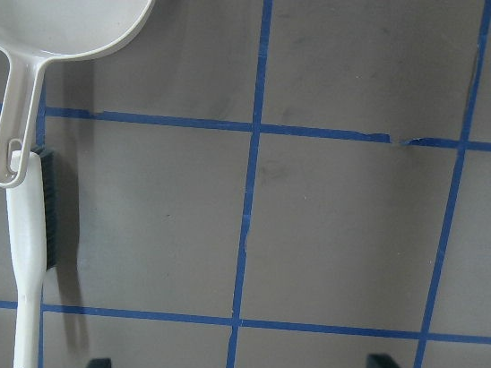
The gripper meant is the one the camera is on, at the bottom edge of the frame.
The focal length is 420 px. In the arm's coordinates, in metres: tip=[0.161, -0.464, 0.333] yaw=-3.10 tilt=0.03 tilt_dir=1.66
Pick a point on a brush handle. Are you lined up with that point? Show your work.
Brush handle: at (26, 206)
Going straight down, the gripper lands at: (218, 225)
Error right in the picture ≈ -0.203 m
Error up in the picture ≈ 0.034 m
Picture right, in the arm's axes = (cos(yaw), sin(yaw)) = (cos(-3.10), sin(-3.10)) = (-0.999, -0.042)
Picture up, in the arm's axes = (-sin(yaw), cos(yaw)) = (0.042, -0.999)
Move = error right × picture right + error up × picture up = -0.203 × (-0.999, -0.042) + 0.034 × (0.042, -0.999) = (0.204, -0.025) m
Target = tip + move = (0.161, -0.464) + (0.204, -0.025) = (0.365, -0.489) m
Distance to move = √(0.204² + (-0.025)²) = 0.206 m
Lined up (within 0.02 m)? 0.206 ≥ 0.02, so no
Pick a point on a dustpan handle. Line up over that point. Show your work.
Dustpan handle: at (16, 129)
Going straight down, the gripper lands at: (218, 225)
Error right in the picture ≈ -0.195 m
Error up in the picture ≈ 0.112 m
Picture right, in the arm's axes = (cos(yaw), sin(yaw)) = (cos(-3.10), sin(-3.10)) = (-0.999, -0.042)
Picture up, in the arm's axes = (-sin(yaw), cos(yaw)) = (0.042, -0.999)
Move = error right × picture right + error up × picture up = -0.195 × (-0.999, -0.042) + 0.112 × (0.042, -0.999) = (0.200, -0.104) m
Target = tip + move = (0.161, -0.464) + (0.200, -0.104) = (0.361, -0.568) m
Distance to move = √(0.200² + (-0.104)²) = 0.225 m
Lined up before the move (within 0.02 m)? 0.225 ≥ 0.02, so no
